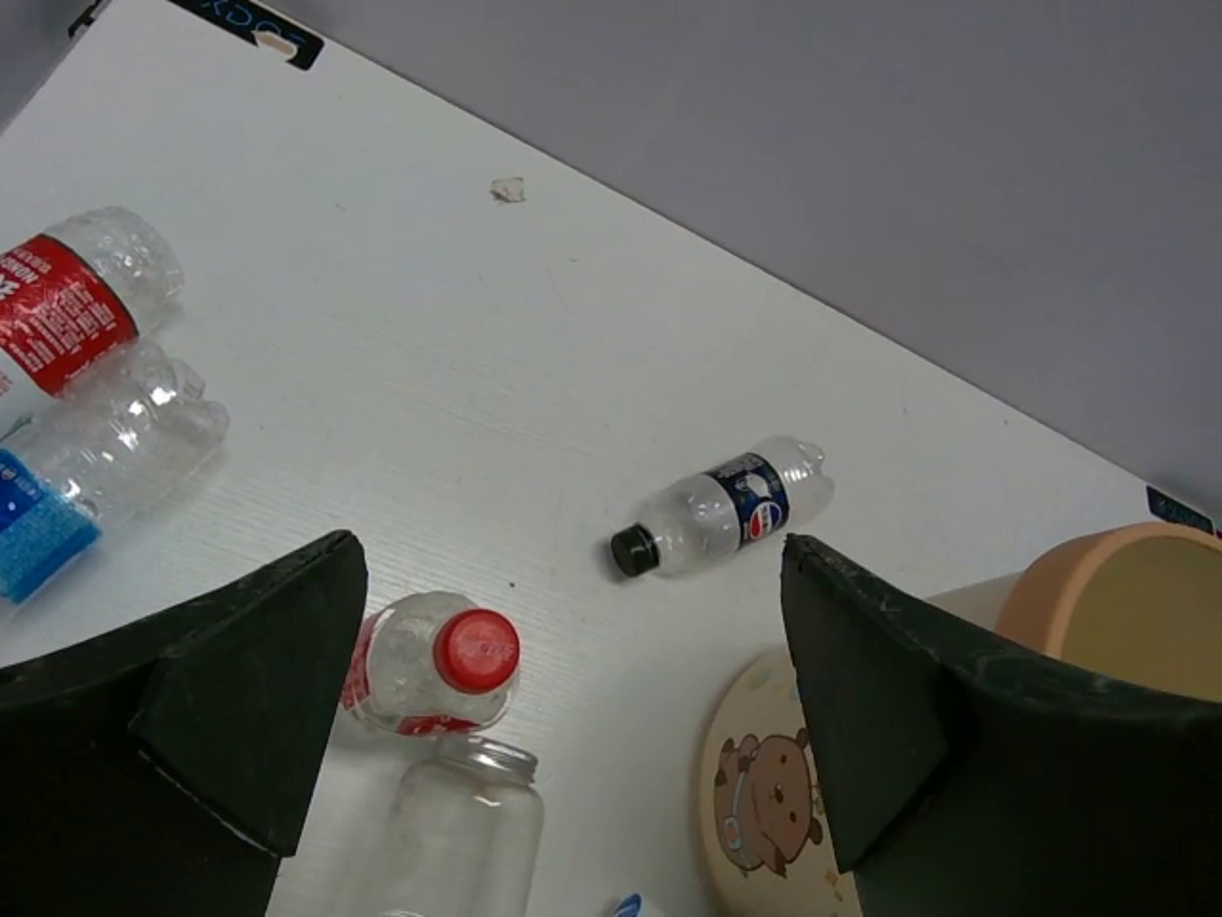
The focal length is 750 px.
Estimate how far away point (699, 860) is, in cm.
43.8
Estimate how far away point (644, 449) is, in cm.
51.9
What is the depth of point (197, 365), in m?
0.412
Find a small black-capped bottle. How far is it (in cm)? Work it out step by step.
Pixel: (722, 516)
Opposite edges: (614, 561), (823, 464)
Size in pixels = sqrt((823 - 614)^2 + (561 - 464)^2) = 230 px
Actual size: about 15.6 cm
Depth = focal length * actual size / size in pixels = 750 * 15.6 / 230 = 50.9 cm
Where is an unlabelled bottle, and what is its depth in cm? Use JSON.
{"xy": [459, 837], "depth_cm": 33.8}
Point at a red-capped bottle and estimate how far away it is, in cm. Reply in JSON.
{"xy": [432, 661], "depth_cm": 28.0}
